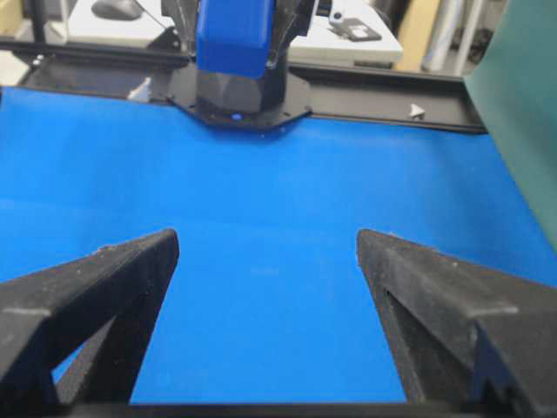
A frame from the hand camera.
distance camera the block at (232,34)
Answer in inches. About 12.2 inches.
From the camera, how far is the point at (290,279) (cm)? About 55.0 centimeters.
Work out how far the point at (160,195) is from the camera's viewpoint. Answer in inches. About 24.6 inches.
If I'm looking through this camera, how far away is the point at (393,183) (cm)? About 69.3 centimeters.
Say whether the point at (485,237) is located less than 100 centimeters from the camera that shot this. Yep.
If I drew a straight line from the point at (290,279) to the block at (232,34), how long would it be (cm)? About 29.3 centimeters.
